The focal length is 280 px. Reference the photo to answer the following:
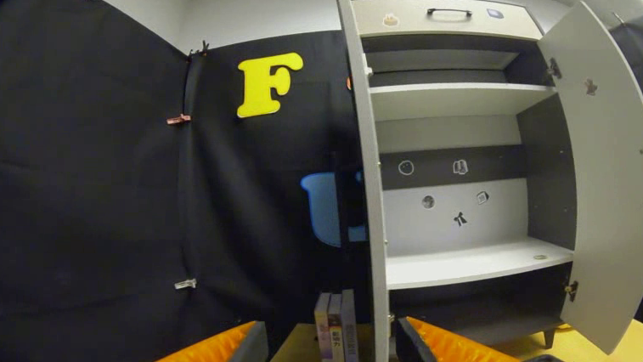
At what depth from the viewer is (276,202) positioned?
100.4 cm

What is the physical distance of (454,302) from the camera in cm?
68.5

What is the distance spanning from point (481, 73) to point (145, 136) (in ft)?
3.80

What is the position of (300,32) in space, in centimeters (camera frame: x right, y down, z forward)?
(-9.9, -76.6, 106.5)

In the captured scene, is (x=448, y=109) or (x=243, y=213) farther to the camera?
(x=243, y=213)

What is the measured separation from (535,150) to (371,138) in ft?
2.23

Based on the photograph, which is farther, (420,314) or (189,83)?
(189,83)

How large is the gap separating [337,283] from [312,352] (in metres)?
0.35

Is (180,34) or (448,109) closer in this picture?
(448,109)

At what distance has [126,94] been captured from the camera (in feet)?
2.27

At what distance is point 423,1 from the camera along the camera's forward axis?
0.51 m

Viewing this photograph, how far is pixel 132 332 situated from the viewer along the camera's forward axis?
0.55 meters

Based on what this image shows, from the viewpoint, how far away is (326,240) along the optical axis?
1001 mm

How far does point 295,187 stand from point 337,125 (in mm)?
314

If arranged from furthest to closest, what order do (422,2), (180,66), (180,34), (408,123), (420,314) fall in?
(180,34), (180,66), (408,123), (420,314), (422,2)

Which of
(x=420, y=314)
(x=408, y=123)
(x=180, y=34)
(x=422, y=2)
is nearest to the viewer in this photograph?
(x=422, y=2)

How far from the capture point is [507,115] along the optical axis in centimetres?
71.0

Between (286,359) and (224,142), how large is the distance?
89.7cm

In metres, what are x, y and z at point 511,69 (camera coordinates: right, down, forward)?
(0.599, -0.417, 0.641)

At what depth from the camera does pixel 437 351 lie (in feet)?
0.30

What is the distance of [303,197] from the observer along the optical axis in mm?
1008

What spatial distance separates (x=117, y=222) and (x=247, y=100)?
702mm

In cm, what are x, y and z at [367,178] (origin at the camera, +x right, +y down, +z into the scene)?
(4.6, -0.4, 26.7)
